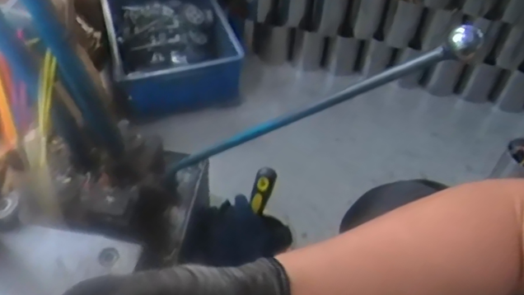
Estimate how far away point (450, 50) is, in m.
0.536
